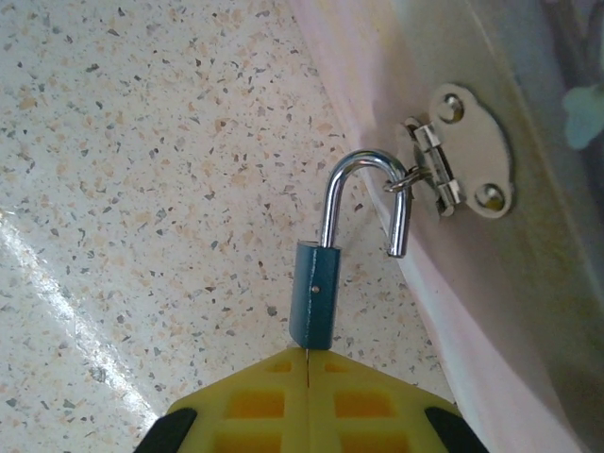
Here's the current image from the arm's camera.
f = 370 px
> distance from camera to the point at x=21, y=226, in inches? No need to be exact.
roughly 5 inches
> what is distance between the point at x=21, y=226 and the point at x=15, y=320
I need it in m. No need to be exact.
roughly 0.03 metres
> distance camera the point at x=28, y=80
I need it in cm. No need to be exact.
roughly 12 centimetres
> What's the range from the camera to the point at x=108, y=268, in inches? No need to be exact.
roughly 5 inches
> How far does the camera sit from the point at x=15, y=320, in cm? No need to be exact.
roughly 12 centimetres
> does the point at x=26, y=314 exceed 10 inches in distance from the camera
no
